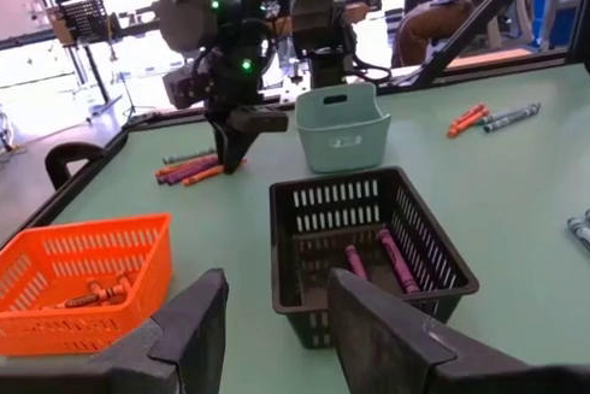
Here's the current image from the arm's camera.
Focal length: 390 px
> Were the purple crayon at <383, 235> dragged directly toward the gripper, would it drift left or right in this view?
left
> If the purple crayon at <383, 235> stays put and the pale blue-grey crayon at <580, 229> is nudged so they touch, which way is the pale blue-grey crayon at <580, 229> nudged, right or left, as the camera sees it?
left
> The pale blue-grey crayon at <580, 229> never gets reached by a sideways scan starting at the image centre if the scan goes which way, right or left?
left
